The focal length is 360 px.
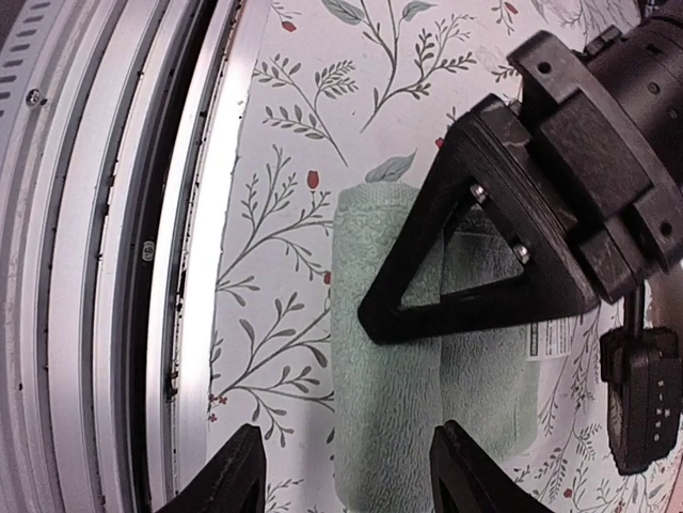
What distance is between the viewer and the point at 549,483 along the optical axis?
18.1 cm

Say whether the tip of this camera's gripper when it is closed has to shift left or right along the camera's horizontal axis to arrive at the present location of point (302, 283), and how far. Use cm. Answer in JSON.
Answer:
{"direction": "left", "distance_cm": 1.9}

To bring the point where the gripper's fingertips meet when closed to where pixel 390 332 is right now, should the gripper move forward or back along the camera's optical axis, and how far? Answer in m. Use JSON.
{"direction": "forward", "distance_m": 0.032}

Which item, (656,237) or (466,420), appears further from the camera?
(466,420)

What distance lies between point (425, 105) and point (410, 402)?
143 mm

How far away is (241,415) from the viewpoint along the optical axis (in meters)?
0.153

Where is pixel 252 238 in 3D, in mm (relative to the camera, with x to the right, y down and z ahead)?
(-40, -7, 158)

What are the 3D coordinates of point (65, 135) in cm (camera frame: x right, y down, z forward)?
(-14.2, -6.1, 14.2)

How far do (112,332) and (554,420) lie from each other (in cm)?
25.0

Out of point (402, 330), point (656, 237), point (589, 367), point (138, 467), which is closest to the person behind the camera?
point (656, 237)

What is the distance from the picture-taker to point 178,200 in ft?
0.553

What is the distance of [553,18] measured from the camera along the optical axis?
20.2 cm

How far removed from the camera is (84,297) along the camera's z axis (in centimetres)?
14.2

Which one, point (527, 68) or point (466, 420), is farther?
point (466, 420)

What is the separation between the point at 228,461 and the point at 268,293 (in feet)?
0.300

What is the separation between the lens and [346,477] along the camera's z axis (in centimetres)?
12.7

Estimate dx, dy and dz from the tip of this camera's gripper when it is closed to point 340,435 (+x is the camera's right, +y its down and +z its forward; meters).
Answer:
(-0.002, 0.020, 0.040)

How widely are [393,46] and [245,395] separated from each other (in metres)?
0.193

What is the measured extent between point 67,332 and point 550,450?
11.09 inches

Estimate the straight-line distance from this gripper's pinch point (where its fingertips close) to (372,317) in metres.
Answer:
0.047

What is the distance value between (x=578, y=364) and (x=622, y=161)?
0.576ft

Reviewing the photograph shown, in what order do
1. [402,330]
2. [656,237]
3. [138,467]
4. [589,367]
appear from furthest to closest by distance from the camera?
1. [589,367]
2. [138,467]
3. [402,330]
4. [656,237]

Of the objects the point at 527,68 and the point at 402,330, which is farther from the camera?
the point at 402,330

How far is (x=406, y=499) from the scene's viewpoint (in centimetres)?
11.7

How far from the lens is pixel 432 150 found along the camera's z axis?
0.175 m

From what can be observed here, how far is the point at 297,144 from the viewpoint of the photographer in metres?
0.164

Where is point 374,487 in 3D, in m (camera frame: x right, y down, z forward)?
(0.012, 0.090, 0.120)
